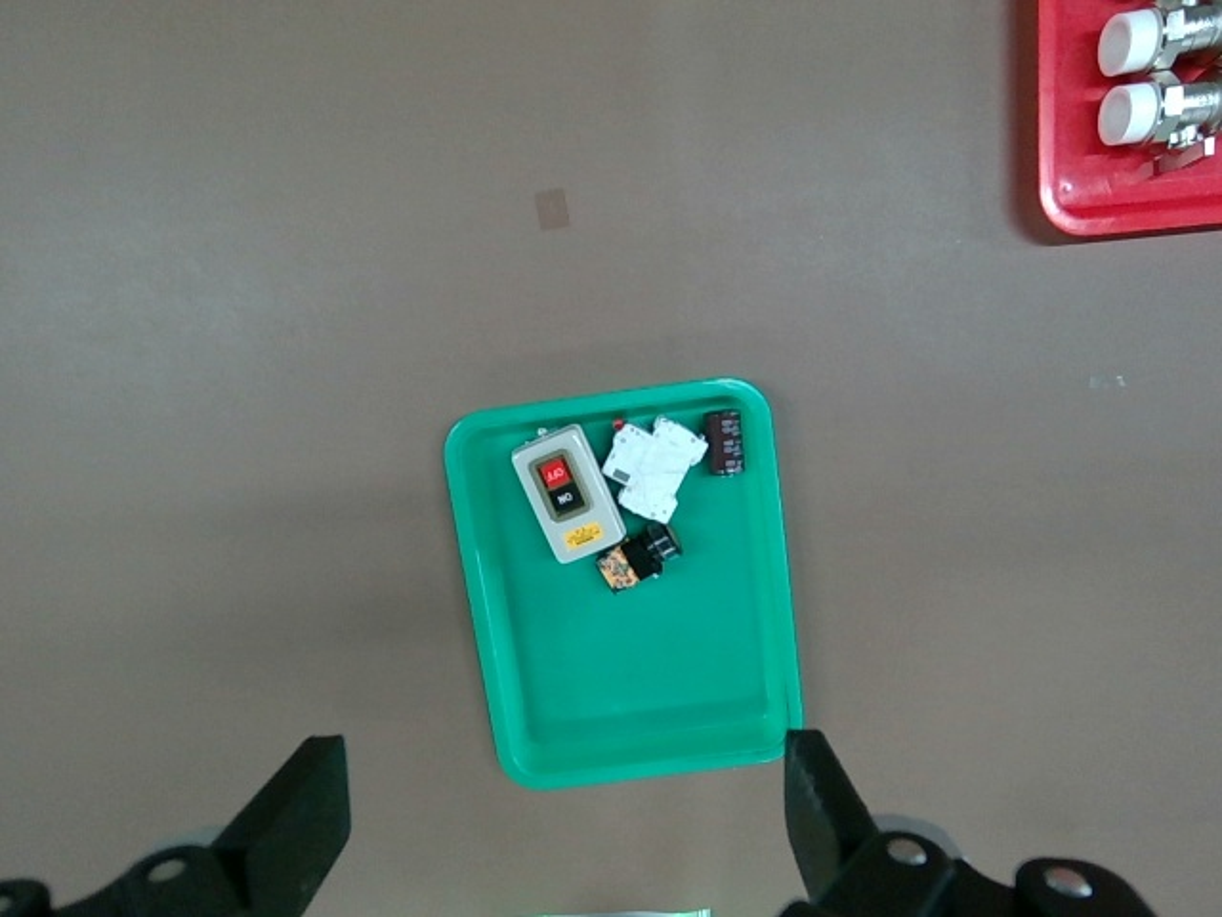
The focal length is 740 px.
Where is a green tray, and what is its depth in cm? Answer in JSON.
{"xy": [669, 677], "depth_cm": 65.0}
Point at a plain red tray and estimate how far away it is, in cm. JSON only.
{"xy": [1096, 191], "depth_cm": 58.5}
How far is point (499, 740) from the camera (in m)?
0.637
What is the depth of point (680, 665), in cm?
64.8
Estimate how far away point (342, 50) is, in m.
0.569
